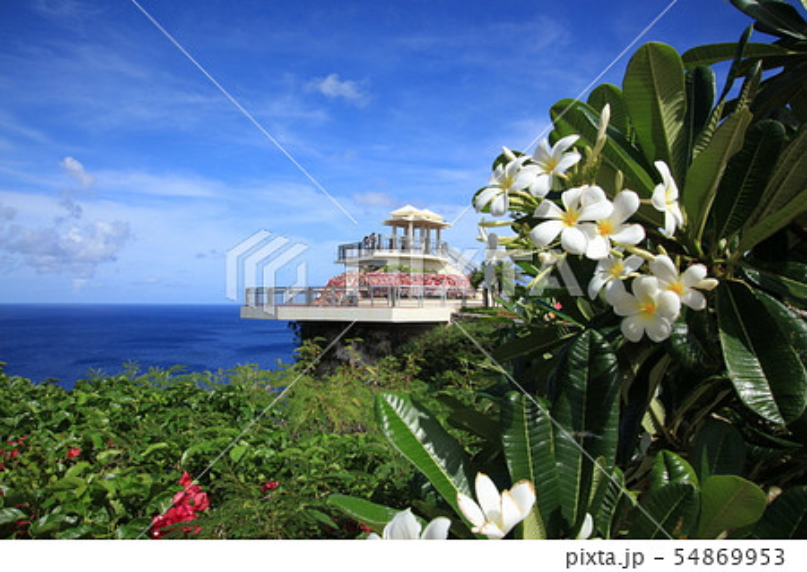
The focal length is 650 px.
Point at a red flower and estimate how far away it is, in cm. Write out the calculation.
Location: (182, 508)
Edges: (155, 537), (199, 486)
Size in pixels = √((199 − 155)² + (537 − 486)²) = 67 px
Physical size ≈ 10.1 cm
Depth = focal length × physical size ÷ size in pixels = 650 × 10.1 ÷ 67 = 98.0 cm
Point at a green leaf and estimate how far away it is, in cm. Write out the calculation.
Location: (585, 418)
Edges: (572, 528), (592, 330)
Size in pixels = √((592 − 572)² + (528 − 330)²) = 199 px
Physical size ≈ 22.3 cm
Depth = focal length × physical size ÷ size in pixels = 650 × 22.3 ÷ 199 = 72.8 cm
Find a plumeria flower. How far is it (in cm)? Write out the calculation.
Location: (413, 528)
Edges: (368, 535), (451, 524)
Size in pixels = √((451 − 368)² + (535 − 524)²) = 84 px
Physical size ≈ 8.4 cm
Depth = focal length × physical size ÷ size in pixels = 650 × 8.4 ÷ 84 = 65.0 cm
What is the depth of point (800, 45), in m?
0.872
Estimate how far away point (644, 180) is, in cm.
78.5
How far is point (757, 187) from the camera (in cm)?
75.7
